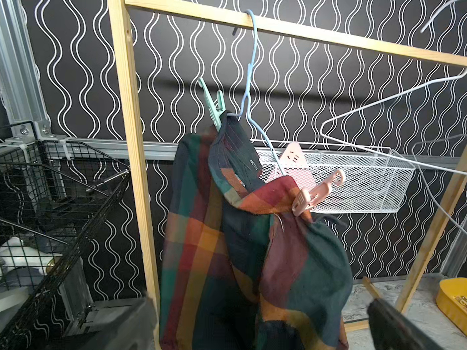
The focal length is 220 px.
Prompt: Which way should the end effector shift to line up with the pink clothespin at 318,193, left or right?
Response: Right.

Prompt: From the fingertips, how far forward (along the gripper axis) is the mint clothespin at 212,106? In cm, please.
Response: 27.5 centimeters.

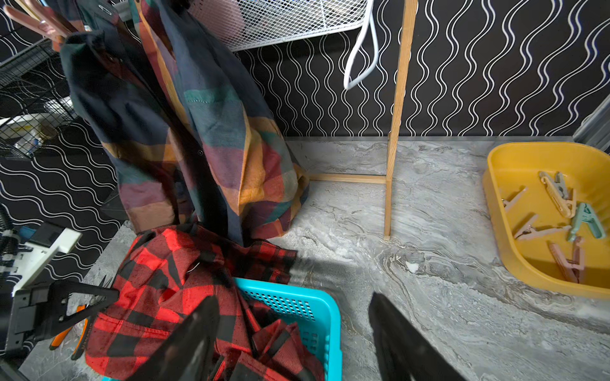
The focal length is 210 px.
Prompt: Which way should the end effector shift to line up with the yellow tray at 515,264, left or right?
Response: Right.

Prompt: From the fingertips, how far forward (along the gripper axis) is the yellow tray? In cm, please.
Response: 18.1 centimeters.

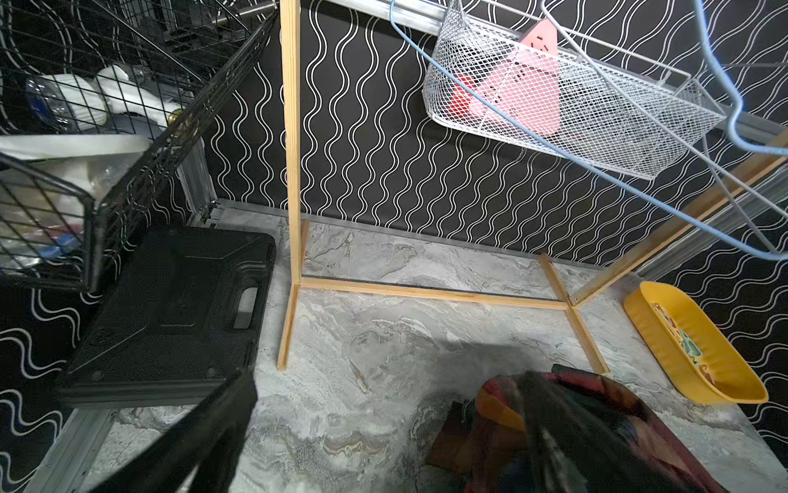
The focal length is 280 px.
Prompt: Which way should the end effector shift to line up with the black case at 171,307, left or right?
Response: Left.

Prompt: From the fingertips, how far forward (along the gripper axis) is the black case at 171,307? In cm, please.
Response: 21.4 centimeters.

